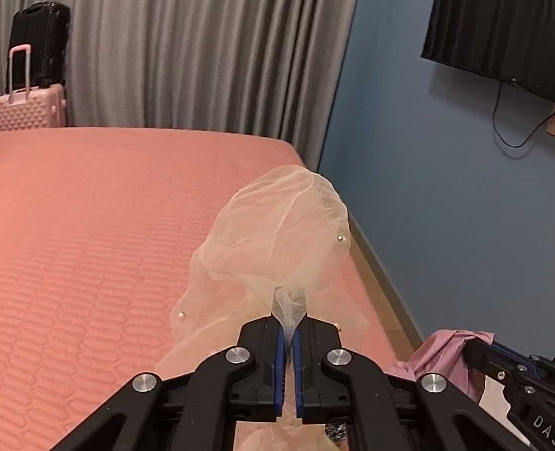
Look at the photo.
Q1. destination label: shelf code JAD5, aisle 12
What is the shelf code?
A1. The shelf code is JAD5.

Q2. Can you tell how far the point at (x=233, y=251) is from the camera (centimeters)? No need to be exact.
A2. 15cm from the camera.

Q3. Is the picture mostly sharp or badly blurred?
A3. Mostly sharp

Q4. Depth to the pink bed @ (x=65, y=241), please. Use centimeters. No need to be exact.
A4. Looks like 53cm.

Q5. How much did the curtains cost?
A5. I can't tell the price of the curtains from a photo.

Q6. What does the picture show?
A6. A black gripper holds a sheer, pale fabric with small pearl-like beads in a room with a large pink padded surface, grey curtains and a blue wall.

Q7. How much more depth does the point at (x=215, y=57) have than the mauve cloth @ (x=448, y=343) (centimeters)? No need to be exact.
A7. The gap is 123cm.

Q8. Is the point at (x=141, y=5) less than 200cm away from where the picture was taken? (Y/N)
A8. Y.

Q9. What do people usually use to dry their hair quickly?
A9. A hair dryer

